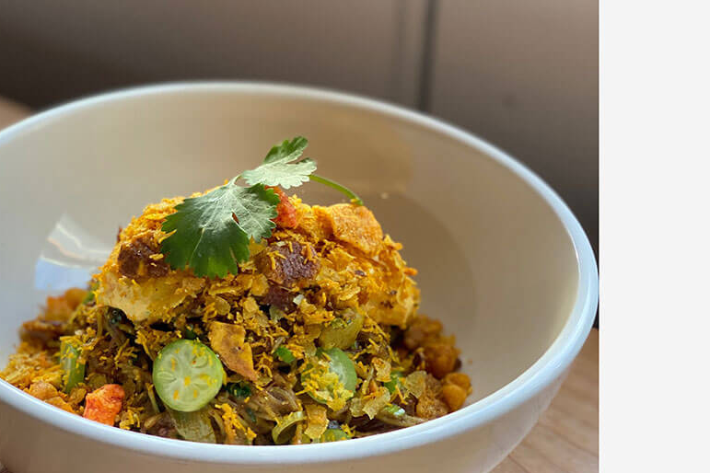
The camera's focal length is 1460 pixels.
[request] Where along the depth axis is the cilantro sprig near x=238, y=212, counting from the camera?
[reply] 39.6 centimetres.
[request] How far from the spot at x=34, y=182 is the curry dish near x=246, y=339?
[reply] 11.9 centimetres.
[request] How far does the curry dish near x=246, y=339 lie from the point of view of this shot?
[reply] 39.6 centimetres.
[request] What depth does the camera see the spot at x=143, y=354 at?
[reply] 40.8 centimetres.
